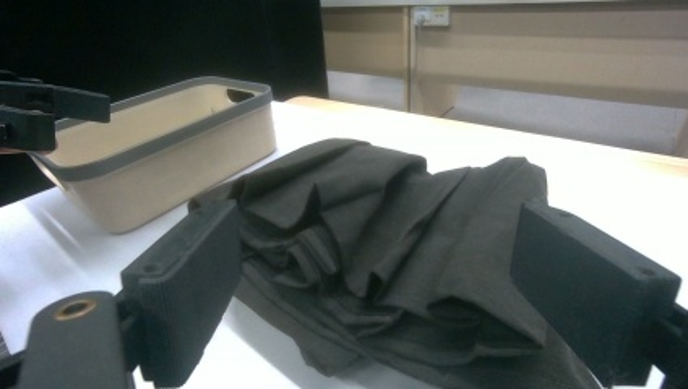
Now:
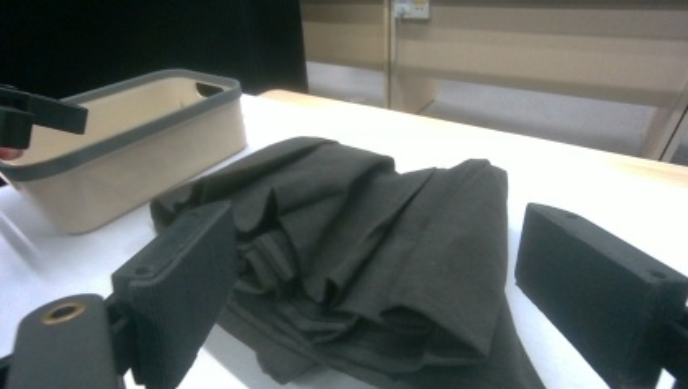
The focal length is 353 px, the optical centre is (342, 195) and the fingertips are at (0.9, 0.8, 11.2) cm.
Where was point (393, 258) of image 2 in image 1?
[434, 254]
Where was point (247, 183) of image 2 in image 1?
[284, 182]
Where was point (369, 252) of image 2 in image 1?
[409, 247]
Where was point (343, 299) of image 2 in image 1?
[386, 293]
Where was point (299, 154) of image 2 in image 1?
[334, 154]
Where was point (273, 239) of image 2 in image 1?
[316, 234]
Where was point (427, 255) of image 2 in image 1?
[472, 248]
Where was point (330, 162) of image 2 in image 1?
[366, 161]
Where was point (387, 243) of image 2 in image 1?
[425, 240]
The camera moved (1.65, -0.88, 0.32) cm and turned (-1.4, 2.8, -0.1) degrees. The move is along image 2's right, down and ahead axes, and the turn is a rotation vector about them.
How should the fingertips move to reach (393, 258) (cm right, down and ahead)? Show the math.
Same point in image 1: (434, 254)
Lens distortion: small
With the camera's turn undone = (434, 254) rotated by (1.4, -2.8, 0.1) degrees = (415, 245)
Disparity in x = 415 - 393 = 22 px
Pixels from centre = 415 - 342 = 73 px
Depth = (focal length × move right - pixels from centre × move ahead) / disparity = (353 × 1.65 - 73 × 0.32) / 22 = (582.45 - 23.36) / 22 = 559.09 / 22 = 25.4 cm
Right of the camera = (x - centre x) × depth / focal length = (393 - 342) × 25.4 / 353 = 3.7 cm
Down from the camera = (y - centre y) × depth / focal length = (258 - 195) × 25.4 / 353 = 4.5 cm
From the fingertips = (right, down, depth) - fingertips = (3.7, 4.5, 25.4) - (0.9, 0.8, 11.2) = (2.8, 3.7, 14.2) cm
Between the fingers? no
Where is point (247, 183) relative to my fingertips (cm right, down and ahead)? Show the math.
Same point in image 1: (284, 182)
Lens distortion: small
With the camera's turn undone = (284, 182) rotated by (1.4, -2.8, 0.1) degrees = (266, 173)
Disparity in x = 266 - 247 = 19 px
Pixels from centre = 266 - 342 = -76 px
Depth = (focal length × move right - pixels from centre × move ahead) / disparity = (353 × 1.65 - (-76) × 0.32) / 19 = (582.45 - (-24.32)) / 19 = 606.77 / 19 = 31.9 cm
Right of the camera = (x - centre x) × depth / focal length = (247 - 342) × 31.9 / 353 = -8.6 cm
Down from the camera = (y - centre y) × depth / focal length = (183 - 195) × 31.9 / 353 = -1.1 cm
From the fingertips = (right, down, depth) - fingertips = (-8.6, -1.1, 31.9) - (0.9, 0.8, 11.2) = (-9.5, -1.9, 20.7) cm
Between the fingers? no
